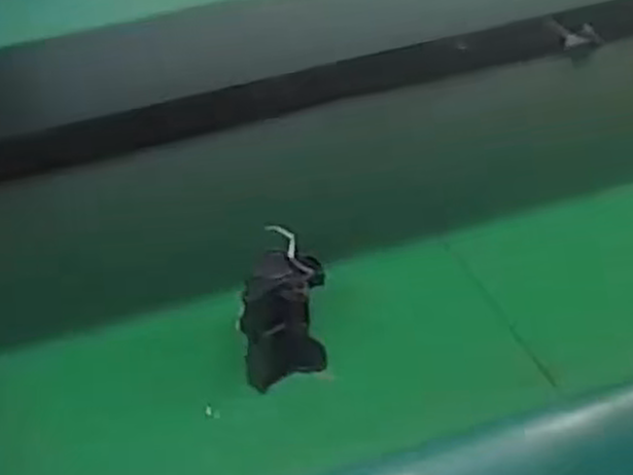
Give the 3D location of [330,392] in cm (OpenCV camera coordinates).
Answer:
(0.6, 8.4, 46.0)

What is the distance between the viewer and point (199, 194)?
0.545m

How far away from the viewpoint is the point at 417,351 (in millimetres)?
472

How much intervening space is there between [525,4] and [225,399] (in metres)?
0.973

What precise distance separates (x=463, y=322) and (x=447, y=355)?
21 millimetres

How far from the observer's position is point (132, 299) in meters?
0.518

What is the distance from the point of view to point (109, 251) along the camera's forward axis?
52.1 centimetres

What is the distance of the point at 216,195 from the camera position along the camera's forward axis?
54.9 centimetres

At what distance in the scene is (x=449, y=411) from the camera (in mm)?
463

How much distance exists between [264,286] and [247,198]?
6.28 inches

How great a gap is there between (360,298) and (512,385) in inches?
3.58

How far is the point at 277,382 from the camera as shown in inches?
17.92

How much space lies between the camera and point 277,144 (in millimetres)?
572

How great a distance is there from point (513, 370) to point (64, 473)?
0.245 metres

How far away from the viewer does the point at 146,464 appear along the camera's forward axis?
0.428 metres

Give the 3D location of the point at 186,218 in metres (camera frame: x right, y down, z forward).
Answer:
(-0.087, -0.013, 0.539)

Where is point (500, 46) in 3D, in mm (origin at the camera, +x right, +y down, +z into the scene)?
(149, -158, 692)
